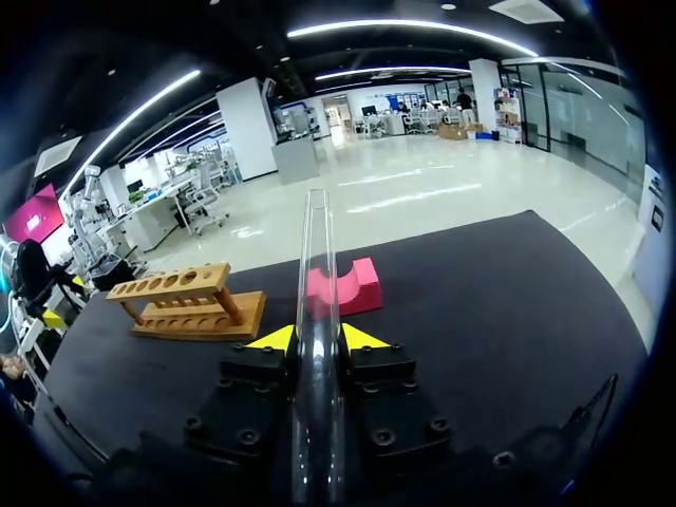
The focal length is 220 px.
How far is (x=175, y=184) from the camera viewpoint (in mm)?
3490

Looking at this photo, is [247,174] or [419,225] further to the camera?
[247,174]

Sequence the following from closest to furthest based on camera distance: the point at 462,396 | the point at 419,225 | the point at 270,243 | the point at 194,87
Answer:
the point at 462,396 → the point at 419,225 → the point at 270,243 → the point at 194,87

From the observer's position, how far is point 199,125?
478.0 cm

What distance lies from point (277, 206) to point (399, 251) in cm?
289.7

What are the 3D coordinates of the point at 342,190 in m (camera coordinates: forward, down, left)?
(2.994, -0.755, -0.257)

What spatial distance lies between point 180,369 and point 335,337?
0.721 feet

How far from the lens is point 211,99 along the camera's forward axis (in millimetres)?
3925

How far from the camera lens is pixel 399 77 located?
4.91 m

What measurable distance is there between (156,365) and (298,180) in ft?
12.69

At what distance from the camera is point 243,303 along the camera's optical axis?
258 millimetres

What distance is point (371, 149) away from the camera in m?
4.65

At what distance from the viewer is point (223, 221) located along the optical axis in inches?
120.61

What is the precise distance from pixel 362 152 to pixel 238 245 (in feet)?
11.51

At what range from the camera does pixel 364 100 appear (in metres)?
5.26

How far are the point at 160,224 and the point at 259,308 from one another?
408.2 centimetres

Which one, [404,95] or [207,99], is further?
[404,95]

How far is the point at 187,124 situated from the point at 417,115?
644.9 centimetres

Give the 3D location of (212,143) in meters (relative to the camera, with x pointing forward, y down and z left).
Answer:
(4.963, -2.731, 2.952)

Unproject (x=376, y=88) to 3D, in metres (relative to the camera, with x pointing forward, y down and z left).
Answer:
(5.097, -4.507, -1.503)

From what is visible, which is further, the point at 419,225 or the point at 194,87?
the point at 194,87

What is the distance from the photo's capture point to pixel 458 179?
8.307 feet

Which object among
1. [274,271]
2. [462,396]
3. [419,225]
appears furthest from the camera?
[419,225]
